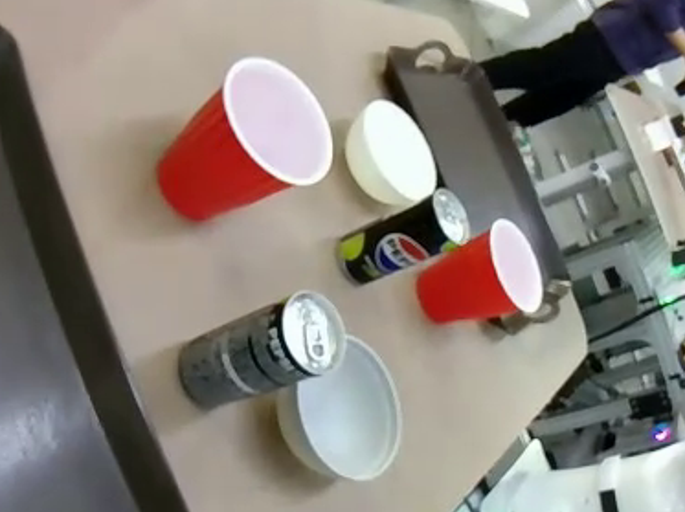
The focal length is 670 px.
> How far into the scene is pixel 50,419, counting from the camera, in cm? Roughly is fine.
37
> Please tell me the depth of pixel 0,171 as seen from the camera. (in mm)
385
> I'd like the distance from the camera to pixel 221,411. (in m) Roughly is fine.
0.48
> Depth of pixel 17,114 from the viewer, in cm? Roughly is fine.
38
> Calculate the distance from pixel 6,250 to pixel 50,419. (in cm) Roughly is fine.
11
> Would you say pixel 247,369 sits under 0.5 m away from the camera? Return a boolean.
true
